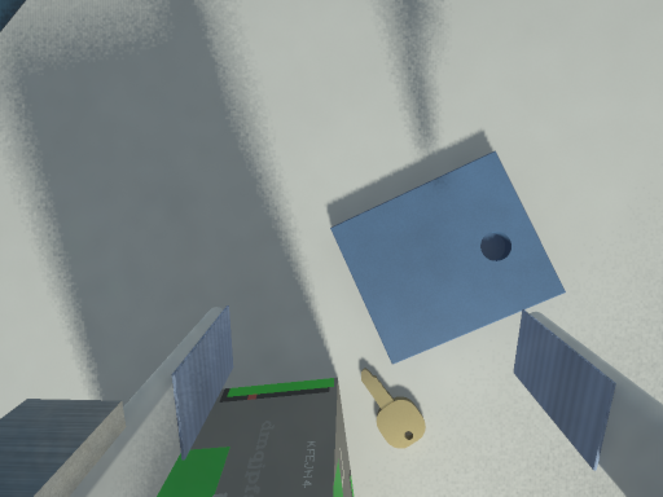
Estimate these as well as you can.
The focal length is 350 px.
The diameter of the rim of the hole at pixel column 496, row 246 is 0.5 in.
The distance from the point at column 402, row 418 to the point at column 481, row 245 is 3.4 in.
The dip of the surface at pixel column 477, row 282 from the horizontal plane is 0°.
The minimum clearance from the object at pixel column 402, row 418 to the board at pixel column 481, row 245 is 0.4 in.
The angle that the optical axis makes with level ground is 83°.
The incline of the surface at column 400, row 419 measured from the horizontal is 0°.
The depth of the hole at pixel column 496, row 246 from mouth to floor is 0.3 in.
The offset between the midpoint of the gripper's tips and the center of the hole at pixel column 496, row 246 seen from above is 2.4 in.
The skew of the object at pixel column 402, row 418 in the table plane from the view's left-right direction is 54°.
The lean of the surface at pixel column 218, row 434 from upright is 26°.
